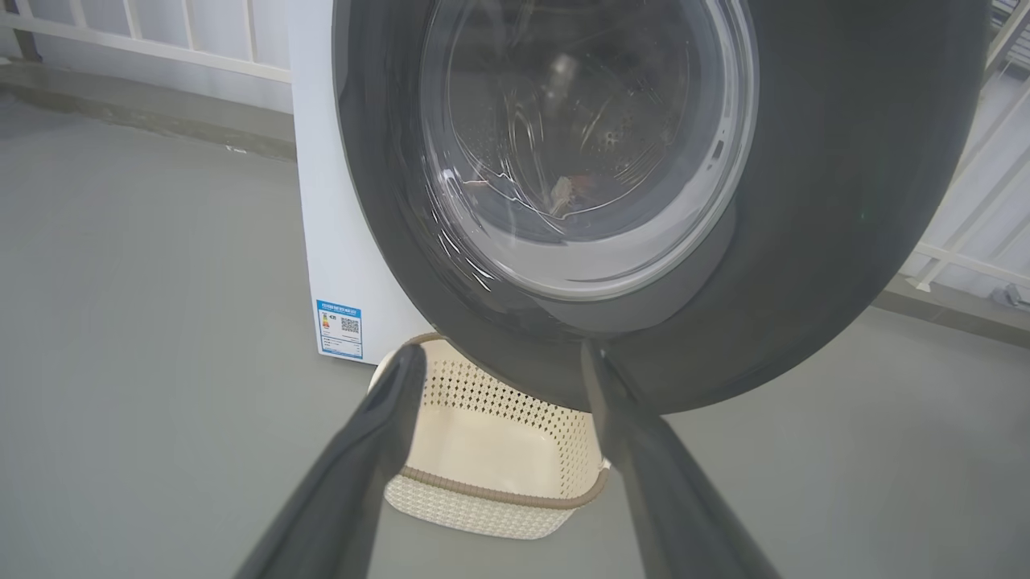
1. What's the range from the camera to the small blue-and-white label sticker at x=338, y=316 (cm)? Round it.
Approximately 55 cm.
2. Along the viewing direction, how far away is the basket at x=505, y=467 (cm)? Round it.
Depth: 54 cm.
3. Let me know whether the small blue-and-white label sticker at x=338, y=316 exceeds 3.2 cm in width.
yes
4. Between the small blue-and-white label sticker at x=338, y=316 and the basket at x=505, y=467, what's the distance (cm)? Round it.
Estimated: 31 cm.
